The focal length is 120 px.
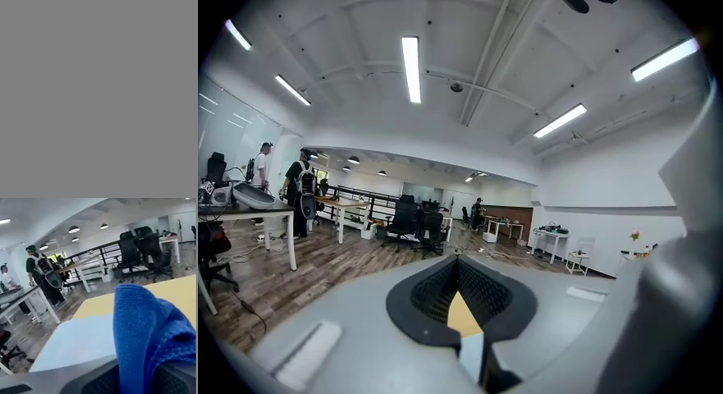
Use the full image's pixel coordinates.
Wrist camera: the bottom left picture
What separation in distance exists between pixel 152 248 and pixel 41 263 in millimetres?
2452

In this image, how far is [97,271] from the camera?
4190mm

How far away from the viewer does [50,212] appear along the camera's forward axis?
3633 millimetres

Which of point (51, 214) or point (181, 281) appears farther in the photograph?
point (51, 214)

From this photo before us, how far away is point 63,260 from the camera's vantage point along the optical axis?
4040mm

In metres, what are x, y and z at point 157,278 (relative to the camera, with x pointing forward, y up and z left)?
(2.223, 0.383, -1.240)

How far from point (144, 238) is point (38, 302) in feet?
10.404

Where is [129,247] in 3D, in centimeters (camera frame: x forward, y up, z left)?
(264.6, 120.2, -69.9)

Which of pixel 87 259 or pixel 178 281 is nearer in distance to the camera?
pixel 178 281

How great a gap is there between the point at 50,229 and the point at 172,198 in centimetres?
502.2

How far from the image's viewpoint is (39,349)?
1.758 metres

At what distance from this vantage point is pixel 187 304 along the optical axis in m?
0.258

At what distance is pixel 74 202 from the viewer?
3.040 meters

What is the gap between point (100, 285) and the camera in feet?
10.828

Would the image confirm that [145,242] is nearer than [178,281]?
No

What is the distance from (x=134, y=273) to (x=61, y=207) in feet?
10.257

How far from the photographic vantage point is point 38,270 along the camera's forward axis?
2.727 metres

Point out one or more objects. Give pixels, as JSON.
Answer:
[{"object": "blue cloth", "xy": [150, 330]}]
